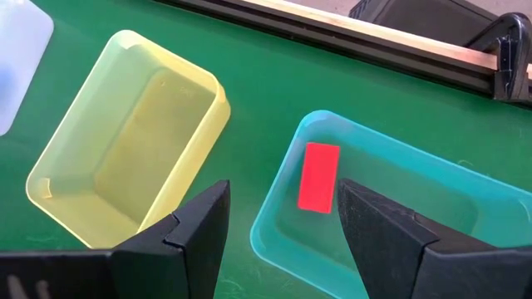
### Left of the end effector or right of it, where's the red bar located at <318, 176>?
The answer is right.

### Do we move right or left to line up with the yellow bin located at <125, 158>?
From what I can see, left.

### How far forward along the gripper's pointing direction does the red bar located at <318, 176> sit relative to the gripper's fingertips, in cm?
13.2 cm from the fingertips.

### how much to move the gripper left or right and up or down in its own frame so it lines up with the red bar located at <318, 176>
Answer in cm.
The sideways and vertical offset from the gripper's axis to the red bar located at <318, 176> is 4.0 cm to the right and 6.2 cm down.

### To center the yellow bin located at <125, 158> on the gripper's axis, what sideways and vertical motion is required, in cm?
It's 18.2 cm to the left and 7.5 cm down in the gripper's frame.

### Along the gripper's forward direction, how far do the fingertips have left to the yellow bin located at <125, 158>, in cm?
That'd be 20.5 cm.

